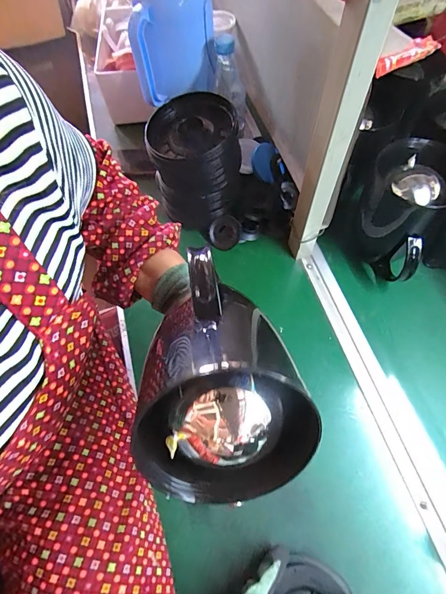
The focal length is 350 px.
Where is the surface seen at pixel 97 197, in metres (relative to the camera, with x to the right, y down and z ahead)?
(-0.143, -0.113, 0.399)

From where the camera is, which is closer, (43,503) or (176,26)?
(43,503)

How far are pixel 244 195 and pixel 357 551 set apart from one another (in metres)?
0.577

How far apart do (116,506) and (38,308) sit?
0.251m

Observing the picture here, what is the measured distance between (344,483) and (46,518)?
14.13 inches

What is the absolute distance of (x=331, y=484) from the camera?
1.538 feet

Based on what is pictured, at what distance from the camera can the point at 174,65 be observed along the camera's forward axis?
24.01 inches

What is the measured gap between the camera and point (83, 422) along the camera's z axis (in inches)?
16.02

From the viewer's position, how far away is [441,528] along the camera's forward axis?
0.441 m

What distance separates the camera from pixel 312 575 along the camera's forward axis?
40.1 cm

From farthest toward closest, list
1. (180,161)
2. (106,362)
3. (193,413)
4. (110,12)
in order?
1. (110,12)
2. (180,161)
3. (106,362)
4. (193,413)

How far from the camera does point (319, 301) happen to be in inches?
23.27

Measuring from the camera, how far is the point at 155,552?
386 millimetres

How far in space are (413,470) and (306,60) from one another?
59.5cm

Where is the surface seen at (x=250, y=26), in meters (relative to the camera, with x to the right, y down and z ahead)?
(0.054, -0.529, 0.686)

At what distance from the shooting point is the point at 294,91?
578mm

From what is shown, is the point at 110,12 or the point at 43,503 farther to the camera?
the point at 110,12

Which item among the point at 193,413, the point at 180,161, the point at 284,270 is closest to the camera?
the point at 193,413

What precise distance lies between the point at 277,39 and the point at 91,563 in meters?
0.760

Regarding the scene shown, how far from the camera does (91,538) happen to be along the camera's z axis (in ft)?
1.132

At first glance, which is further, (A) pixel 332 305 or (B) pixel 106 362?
(A) pixel 332 305

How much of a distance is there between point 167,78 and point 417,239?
0.502 meters

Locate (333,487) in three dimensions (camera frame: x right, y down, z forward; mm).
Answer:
(148, 254, 467)
